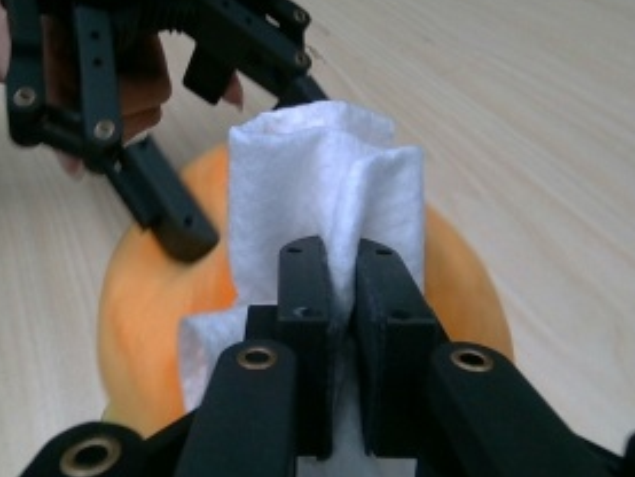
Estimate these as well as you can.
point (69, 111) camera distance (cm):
14
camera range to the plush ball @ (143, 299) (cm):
13
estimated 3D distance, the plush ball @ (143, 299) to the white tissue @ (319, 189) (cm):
6
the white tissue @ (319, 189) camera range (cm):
10
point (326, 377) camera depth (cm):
8
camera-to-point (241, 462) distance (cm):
5
